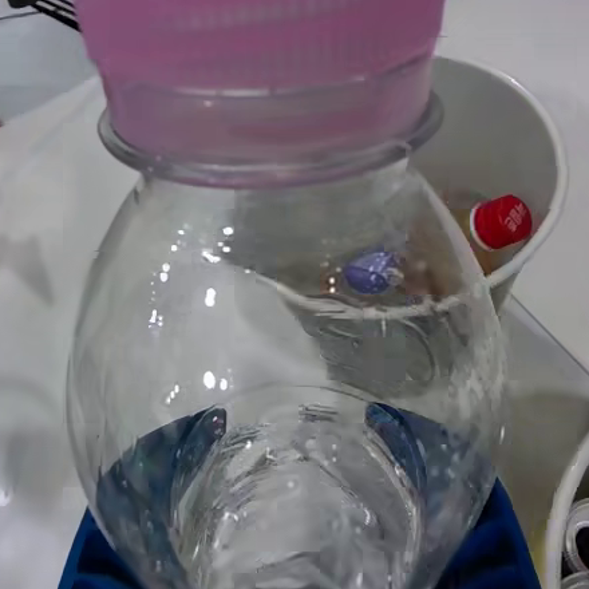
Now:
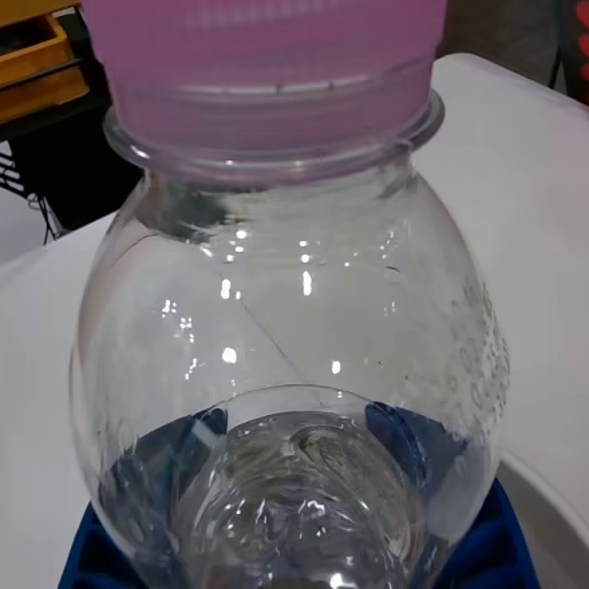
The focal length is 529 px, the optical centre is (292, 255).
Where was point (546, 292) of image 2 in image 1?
[568, 60]
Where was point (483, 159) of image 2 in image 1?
out of view
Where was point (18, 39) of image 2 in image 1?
out of view
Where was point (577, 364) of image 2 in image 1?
[587, 113]
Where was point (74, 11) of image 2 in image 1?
out of view
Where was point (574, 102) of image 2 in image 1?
out of view
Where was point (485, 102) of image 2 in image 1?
out of view
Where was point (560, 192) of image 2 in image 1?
out of view
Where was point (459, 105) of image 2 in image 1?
out of view
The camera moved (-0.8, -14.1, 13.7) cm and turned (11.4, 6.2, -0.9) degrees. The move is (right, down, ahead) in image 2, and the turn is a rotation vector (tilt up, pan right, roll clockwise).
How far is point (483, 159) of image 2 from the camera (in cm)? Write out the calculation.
In image 1: out of view, so can't triangulate
Estimated depth ≈ 73.3 cm
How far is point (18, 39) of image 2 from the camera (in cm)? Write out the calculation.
In image 1: out of view, so can't triangulate
Estimated depth ≈ 102.0 cm
